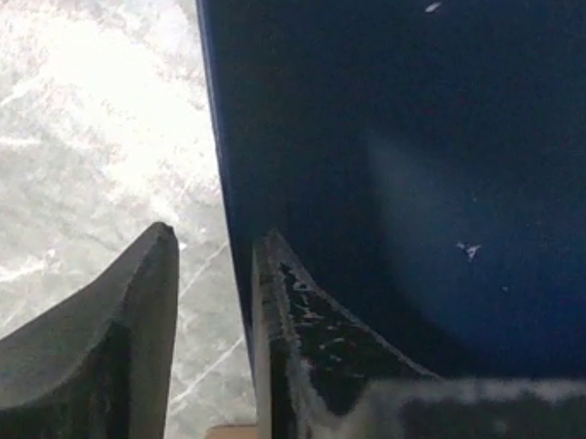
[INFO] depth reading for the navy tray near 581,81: 6.7 in
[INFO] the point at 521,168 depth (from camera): 7.1 in
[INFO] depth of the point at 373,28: 6.7 in
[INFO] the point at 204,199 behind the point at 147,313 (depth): 4.0 in
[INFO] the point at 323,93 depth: 7.0 in
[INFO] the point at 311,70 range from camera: 7.0 in
